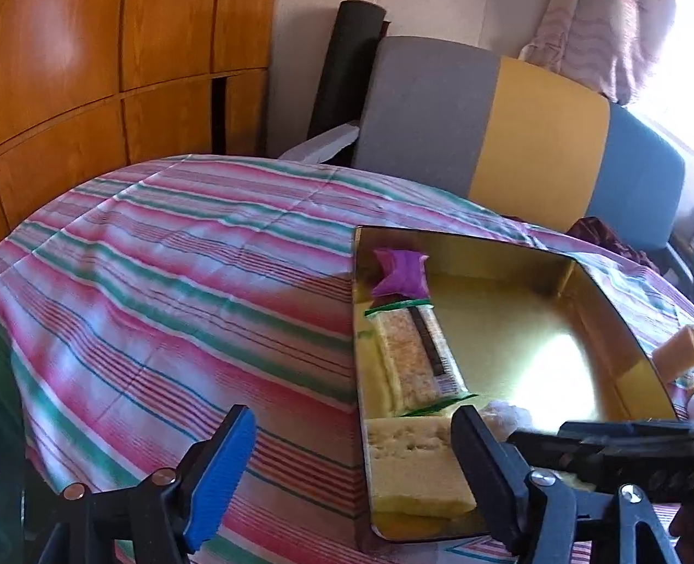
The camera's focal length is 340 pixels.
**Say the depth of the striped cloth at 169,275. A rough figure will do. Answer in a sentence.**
That's 13 inches.

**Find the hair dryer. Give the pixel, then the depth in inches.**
This photo doesn't show any hair dryer.

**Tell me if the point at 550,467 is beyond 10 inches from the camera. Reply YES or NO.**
NO

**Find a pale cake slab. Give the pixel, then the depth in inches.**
415,464, 6 inches

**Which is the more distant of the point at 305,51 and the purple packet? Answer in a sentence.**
The farther one is the point at 305,51.

